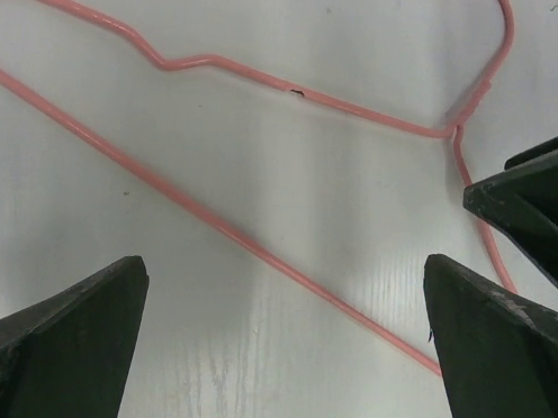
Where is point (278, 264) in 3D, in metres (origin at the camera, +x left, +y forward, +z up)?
(0.000, 0.213, -0.024)

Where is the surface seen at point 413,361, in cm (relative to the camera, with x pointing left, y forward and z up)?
(-6.7, 24.0, -7.6)

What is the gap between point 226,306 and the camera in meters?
0.203

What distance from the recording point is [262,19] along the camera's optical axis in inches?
8.52

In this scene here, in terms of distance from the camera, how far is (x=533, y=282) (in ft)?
0.910

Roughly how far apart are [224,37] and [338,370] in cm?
15.7

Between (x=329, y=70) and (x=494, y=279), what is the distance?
0.146 metres

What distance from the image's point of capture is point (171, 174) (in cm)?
19.7

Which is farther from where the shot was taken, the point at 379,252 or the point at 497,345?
the point at 379,252

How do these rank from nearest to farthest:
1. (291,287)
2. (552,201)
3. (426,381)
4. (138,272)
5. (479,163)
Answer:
(138,272) → (552,201) → (291,287) → (426,381) → (479,163)

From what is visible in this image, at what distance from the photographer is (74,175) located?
182mm

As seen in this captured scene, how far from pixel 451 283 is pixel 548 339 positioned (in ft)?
0.141

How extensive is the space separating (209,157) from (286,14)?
0.077 m

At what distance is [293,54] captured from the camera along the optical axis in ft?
0.727

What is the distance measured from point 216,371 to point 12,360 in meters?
0.131

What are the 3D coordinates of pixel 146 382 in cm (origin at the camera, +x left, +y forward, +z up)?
(5.1, 18.9, -6.7)

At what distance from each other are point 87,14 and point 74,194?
0.069m

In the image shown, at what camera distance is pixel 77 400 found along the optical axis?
0.328ft

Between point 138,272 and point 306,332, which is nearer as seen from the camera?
point 138,272

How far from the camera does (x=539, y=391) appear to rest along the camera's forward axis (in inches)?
3.18

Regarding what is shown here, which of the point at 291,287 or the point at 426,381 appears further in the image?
the point at 426,381

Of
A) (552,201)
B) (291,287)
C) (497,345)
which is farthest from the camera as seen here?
(291,287)

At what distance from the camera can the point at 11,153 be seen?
174 millimetres
